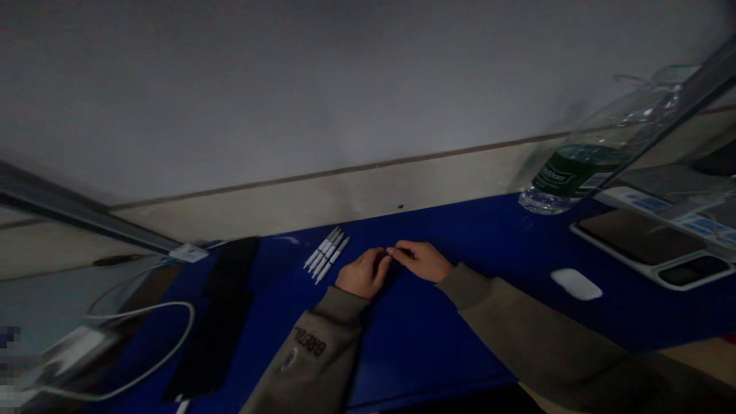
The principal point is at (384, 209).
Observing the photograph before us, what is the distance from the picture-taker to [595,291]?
292 millimetres

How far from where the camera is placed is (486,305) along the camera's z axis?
0.853 feet

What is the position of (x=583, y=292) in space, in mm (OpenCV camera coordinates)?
(310, 171, 291)

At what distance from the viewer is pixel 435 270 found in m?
0.30

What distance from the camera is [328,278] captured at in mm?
372

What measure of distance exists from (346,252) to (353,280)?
0.404 feet

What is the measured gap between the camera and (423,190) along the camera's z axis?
0.46 meters

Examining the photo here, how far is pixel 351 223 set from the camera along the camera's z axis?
490 millimetres

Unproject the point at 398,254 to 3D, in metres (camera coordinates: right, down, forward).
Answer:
(0.026, 0.106, 0.329)

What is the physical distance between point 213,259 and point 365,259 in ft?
1.33

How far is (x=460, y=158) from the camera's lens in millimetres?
399

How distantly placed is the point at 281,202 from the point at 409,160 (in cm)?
30.3

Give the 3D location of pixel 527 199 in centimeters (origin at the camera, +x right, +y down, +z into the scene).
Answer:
(34.6, -3.3, 45.0)

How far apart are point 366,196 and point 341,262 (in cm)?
20.2

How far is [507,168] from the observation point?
457 mm

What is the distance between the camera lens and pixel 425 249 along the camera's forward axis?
0.33m
